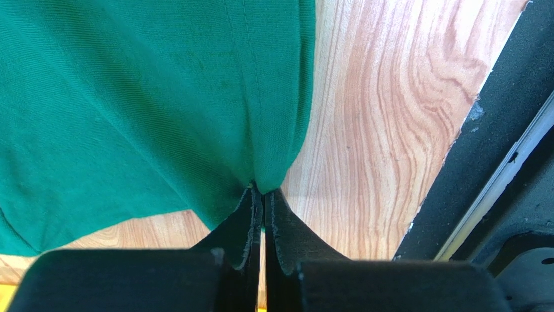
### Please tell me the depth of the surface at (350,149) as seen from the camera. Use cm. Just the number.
13

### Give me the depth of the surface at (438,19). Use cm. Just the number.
10

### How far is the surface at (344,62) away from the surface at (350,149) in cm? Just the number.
4

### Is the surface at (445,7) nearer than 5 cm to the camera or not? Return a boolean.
false

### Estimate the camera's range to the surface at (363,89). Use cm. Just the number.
11

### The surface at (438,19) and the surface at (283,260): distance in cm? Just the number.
8

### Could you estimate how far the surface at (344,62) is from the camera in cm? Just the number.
11

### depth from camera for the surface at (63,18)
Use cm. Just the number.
10

